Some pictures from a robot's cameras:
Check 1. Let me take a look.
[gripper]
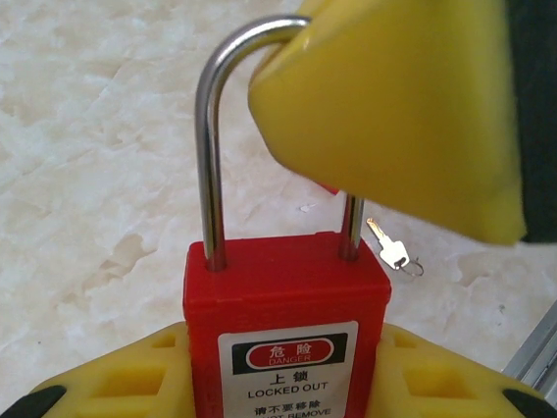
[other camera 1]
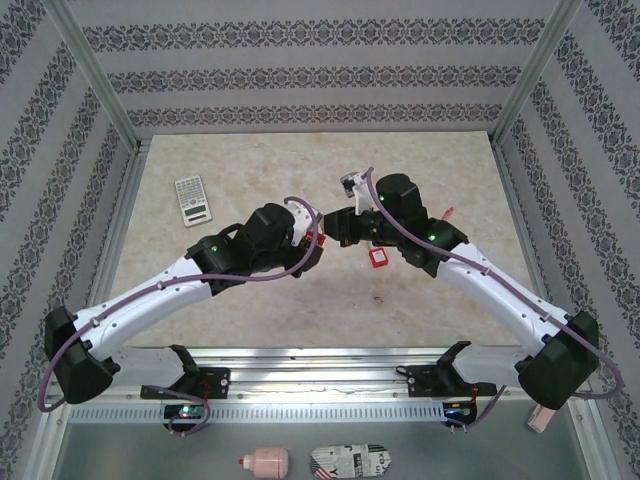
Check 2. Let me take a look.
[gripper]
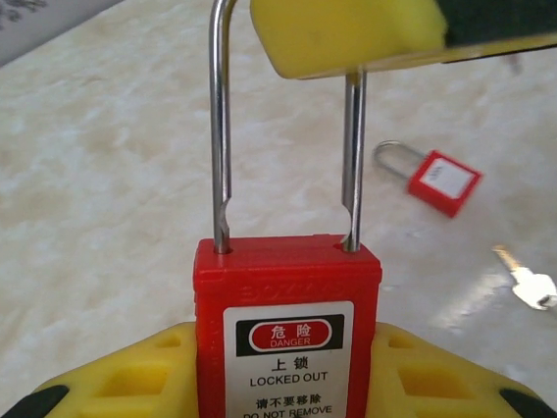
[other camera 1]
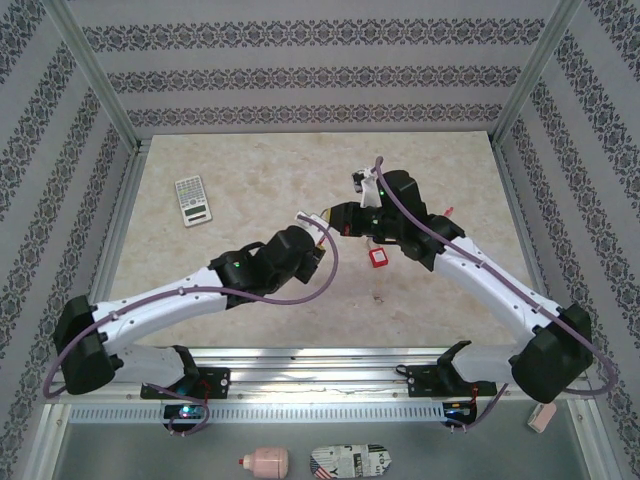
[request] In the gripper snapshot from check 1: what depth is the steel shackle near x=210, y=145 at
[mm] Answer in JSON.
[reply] {"value_mm": 62}
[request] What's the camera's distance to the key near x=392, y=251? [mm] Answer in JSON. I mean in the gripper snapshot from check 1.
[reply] {"value_mm": 351}
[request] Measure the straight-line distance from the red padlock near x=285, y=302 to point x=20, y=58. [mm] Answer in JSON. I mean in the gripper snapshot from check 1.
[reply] {"value_mm": 431}
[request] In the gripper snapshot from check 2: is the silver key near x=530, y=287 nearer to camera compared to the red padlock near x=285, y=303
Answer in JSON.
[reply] {"value": false}
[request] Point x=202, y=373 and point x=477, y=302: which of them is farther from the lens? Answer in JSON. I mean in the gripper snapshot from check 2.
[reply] {"value": "point x=477, y=302"}
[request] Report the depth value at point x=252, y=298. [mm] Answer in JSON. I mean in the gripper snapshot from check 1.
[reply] {"value_mm": 68}
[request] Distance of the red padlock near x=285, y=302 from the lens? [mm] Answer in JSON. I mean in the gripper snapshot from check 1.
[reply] {"value_mm": 69}
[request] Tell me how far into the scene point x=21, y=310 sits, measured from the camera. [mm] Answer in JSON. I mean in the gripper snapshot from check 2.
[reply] {"value_mm": 333}
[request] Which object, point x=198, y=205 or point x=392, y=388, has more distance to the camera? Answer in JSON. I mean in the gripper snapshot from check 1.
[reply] {"value": "point x=198, y=205"}
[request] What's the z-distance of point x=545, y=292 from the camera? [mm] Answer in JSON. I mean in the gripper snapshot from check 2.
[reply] {"value_mm": 277}
